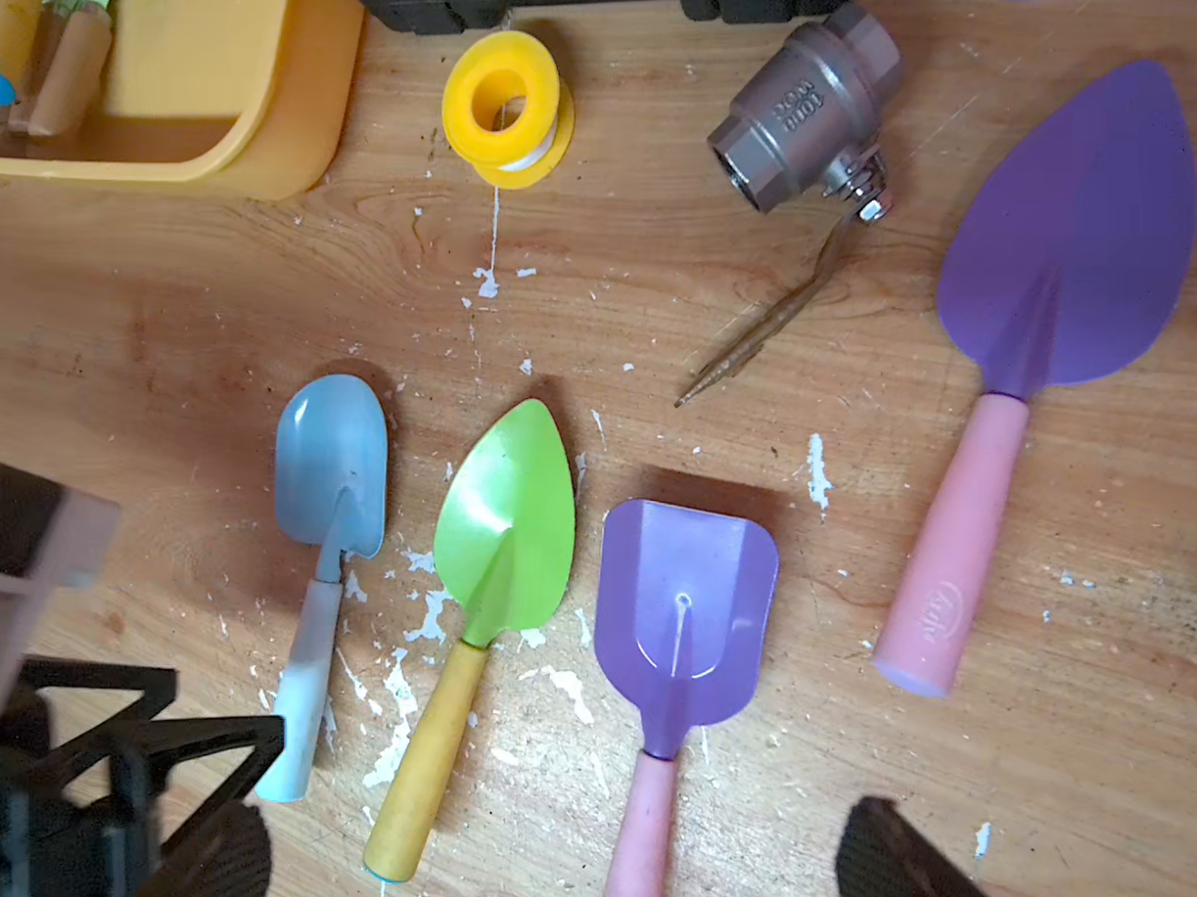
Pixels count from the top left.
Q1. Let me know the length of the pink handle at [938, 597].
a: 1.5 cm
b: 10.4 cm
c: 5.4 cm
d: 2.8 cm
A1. b

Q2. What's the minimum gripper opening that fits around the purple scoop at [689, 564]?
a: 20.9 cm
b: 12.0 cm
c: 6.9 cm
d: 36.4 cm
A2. c

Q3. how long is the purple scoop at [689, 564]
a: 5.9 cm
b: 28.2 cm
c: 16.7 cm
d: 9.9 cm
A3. d

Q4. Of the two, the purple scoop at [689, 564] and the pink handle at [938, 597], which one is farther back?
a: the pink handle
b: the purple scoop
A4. b

